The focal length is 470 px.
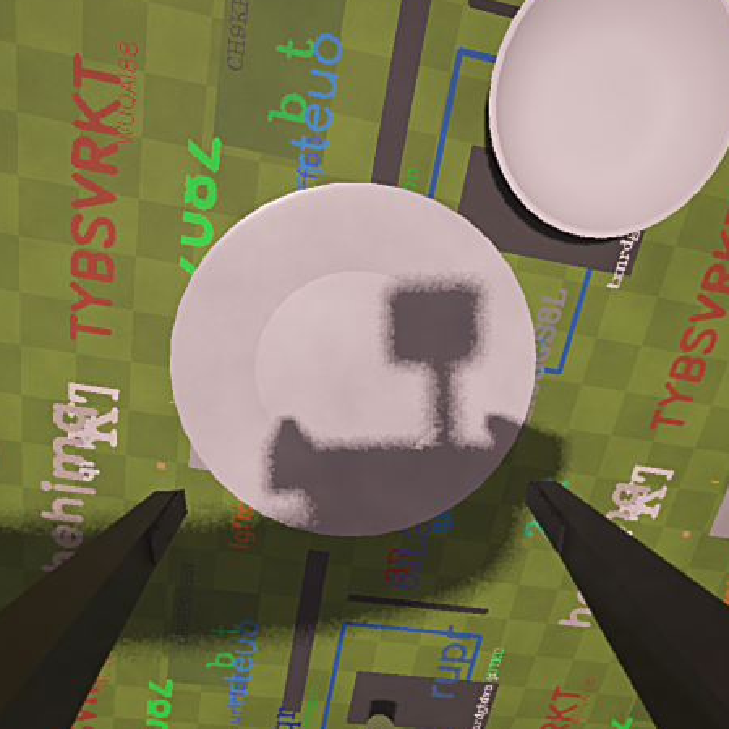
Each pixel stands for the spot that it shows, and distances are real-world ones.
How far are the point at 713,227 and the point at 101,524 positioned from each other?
397 mm

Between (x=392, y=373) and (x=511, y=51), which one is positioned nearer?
(x=511, y=51)

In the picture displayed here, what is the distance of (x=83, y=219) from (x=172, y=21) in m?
0.103

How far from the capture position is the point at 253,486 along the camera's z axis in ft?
0.891

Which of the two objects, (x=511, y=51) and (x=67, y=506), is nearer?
(x=511, y=51)

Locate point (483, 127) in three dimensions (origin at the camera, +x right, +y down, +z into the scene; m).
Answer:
(0.061, -0.121, 0.243)

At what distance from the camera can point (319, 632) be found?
315 mm

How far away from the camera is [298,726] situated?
33.5 centimetres

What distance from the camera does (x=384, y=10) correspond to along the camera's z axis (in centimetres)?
22.8

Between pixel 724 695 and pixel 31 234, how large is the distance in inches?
12.13

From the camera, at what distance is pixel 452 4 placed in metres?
0.229

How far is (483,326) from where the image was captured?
258 millimetres

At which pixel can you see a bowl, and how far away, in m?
(618,89), 0.238 m

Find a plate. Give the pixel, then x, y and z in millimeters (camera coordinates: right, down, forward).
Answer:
(352,358), at (-7, -3, 265)

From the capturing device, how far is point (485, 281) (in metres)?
0.250

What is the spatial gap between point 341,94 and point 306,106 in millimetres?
18

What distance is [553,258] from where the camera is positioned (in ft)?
0.857

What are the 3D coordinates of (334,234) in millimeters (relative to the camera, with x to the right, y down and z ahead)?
(-15, -66, 241)
